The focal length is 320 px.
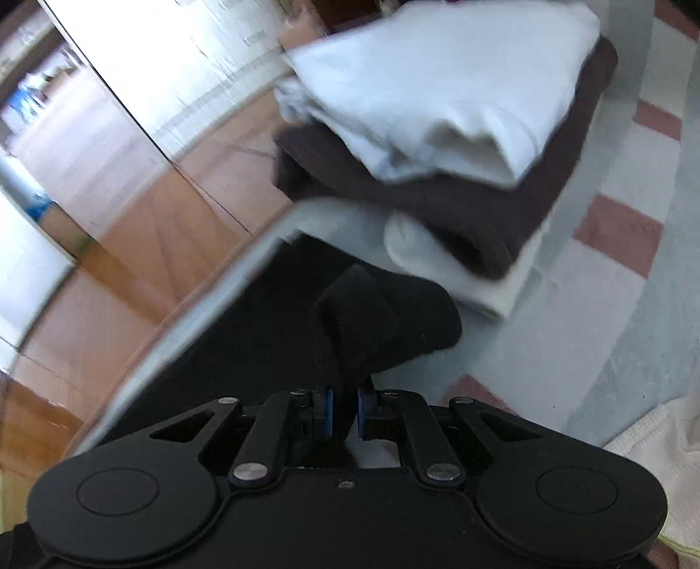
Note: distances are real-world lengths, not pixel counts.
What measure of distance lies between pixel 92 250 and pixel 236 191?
994 millimetres

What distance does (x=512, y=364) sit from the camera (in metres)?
0.179

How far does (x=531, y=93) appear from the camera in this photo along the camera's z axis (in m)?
0.145

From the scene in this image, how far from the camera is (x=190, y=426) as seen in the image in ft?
0.244

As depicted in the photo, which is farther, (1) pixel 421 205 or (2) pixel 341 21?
(2) pixel 341 21

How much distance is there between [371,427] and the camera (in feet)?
0.289

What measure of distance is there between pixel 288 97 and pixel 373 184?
15.7 cm

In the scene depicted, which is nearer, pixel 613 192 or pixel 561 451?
pixel 561 451

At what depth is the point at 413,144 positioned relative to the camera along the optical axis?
168 millimetres

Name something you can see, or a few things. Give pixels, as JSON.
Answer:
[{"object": "garment", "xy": [245, 346]}]

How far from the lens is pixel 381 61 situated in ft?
0.694

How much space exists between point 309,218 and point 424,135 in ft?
0.732

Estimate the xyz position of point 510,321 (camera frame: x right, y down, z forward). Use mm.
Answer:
(111, 17, 197)

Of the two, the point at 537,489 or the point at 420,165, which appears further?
the point at 420,165

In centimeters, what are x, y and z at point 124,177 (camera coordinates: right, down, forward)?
(-89.1, -48.0, 104.3)

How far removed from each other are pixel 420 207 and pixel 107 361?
0.499m

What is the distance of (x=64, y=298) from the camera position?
34.56 inches

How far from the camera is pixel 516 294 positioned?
0.198m
